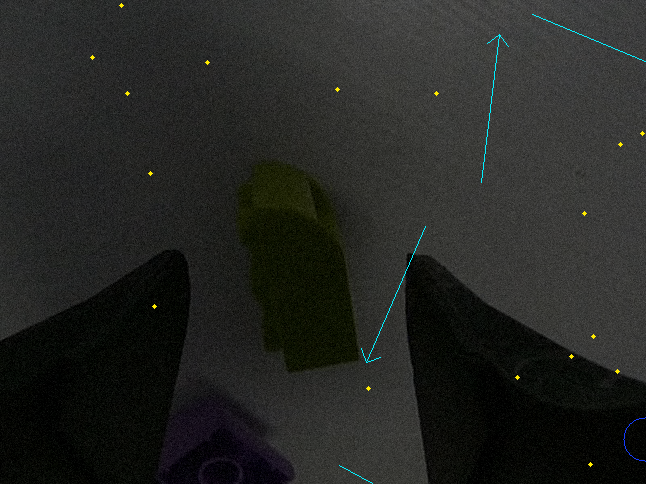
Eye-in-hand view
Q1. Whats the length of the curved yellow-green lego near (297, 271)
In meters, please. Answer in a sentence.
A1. In the real world, the longest dimension of the curved yellow-green lego near (297, 271) is about 0.055 m.

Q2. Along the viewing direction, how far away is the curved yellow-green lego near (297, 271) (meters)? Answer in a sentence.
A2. The curved yellow-green lego near (297, 271) sits 0.152 m from the camera.

